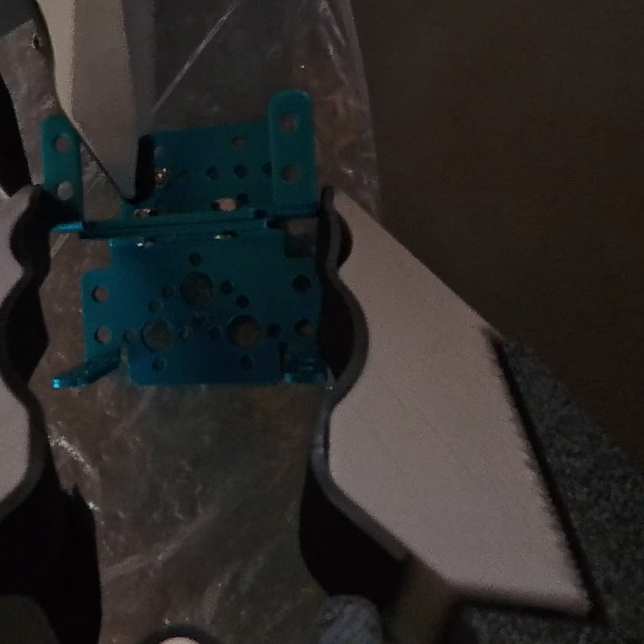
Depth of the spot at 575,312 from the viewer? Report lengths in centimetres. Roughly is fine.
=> 15 cm, roughly.
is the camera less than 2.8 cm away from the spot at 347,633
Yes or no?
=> no
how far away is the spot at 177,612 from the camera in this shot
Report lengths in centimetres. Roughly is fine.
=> Looks like 15 cm.
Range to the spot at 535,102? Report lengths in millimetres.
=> The depth is 161 mm.
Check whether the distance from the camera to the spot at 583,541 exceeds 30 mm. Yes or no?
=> yes
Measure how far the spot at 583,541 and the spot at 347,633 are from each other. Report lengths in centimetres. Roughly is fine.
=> My estimate is 3 cm.
